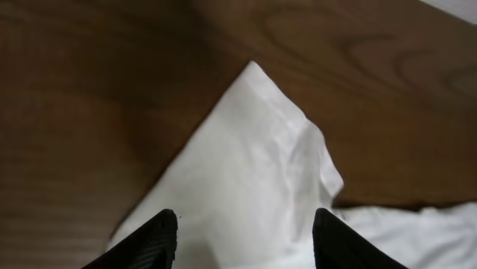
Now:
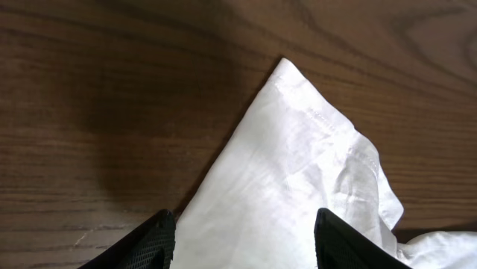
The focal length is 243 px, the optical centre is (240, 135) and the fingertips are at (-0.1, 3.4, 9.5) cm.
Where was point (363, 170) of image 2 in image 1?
[310, 148]
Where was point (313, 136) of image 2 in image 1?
[273, 119]
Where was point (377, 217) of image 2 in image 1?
[320, 184]
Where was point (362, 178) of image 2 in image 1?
[309, 153]
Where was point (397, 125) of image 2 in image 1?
[336, 114]
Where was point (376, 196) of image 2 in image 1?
[319, 167]
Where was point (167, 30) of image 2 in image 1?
[165, 36]
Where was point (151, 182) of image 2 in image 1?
[144, 143]
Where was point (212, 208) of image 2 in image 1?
[190, 165]
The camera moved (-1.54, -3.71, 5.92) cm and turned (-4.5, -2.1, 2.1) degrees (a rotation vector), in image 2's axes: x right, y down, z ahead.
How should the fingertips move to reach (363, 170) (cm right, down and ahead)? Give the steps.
In image 1: (310, 148)
Lens distortion: small
Without the rotation = (310, 148) rotated by (4.5, 2.1, -2.1) degrees = (320, 126)
Shift in y = 126 - 170 = -44 px
Pixels from centre = 126 - 135 = -9 px
Depth = (focal length · move down - pixels from centre · move ahead) / shift = (243 · (-3.71) - (-9) · 5.92) / (-44) = (-901.53 - (-53.28)) / (-44) = -848.25 / (-44) = 19.3 cm
Right of the camera = (x - centre x) · depth / focal length = (363 - 240) · 19.3 / 243 = 9.8 cm
Down from the camera = (y - centre y) · depth / focal length = (170 - 135) · 19.3 / 243 = 2.8 cm
Offset = (right, down, depth) - fingertips = (9.8, 2.8, 19.3) - (-0.1, 3.4, 9.5) = (9.9, -0.6, 9.8) cm
Between the fingers? no
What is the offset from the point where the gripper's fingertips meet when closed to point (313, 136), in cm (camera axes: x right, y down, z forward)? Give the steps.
In image 1: (273, 119)
Lens distortion: small
Without the rotation = (273, 119) rotated by (4.5, 2.1, -2.1) degrees = (281, 98)
Shift in y = 98 - 136 = -38 px
Pixels from centre = 98 - 135 = -37 px
Depth = (focal length · move down - pixels from centre · move ahead) / shift = (243 · (-3.71) - (-37) · 5.92) / (-38) = (-901.53 - (-219.04)) / (-38) = -682.49 / (-38) = 18.0 cm
Right of the camera = (x - centre x) · depth / focal length = (313 - 240) · 18.0 / 243 = 5.4 cm
Down from the camera = (y - centre y) · depth / focal length = (136 - 135) · 18.0 / 243 = 0.1 cm
Offset = (right, down, depth) - fingertips = (5.4, 0.1, 18.0) - (-0.1, 3.4, 9.5) = (5.5, -3.3, 8.5) cm
Between the fingers? no
